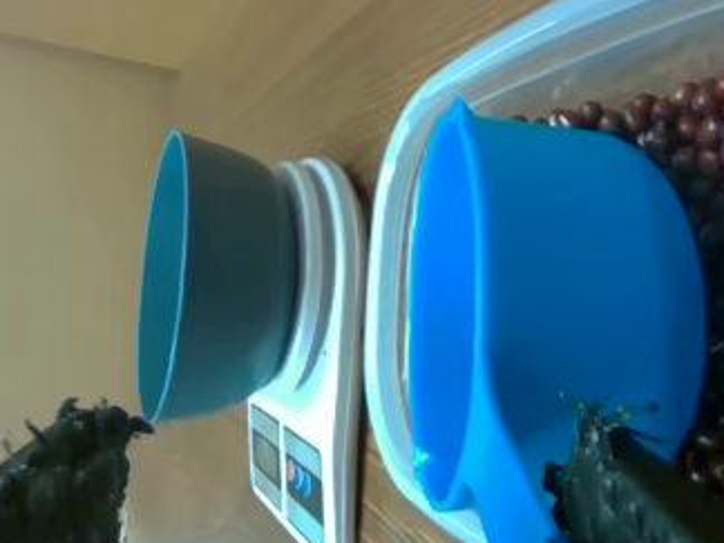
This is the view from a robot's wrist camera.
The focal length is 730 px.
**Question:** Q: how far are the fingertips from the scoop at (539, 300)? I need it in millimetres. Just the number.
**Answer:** 47

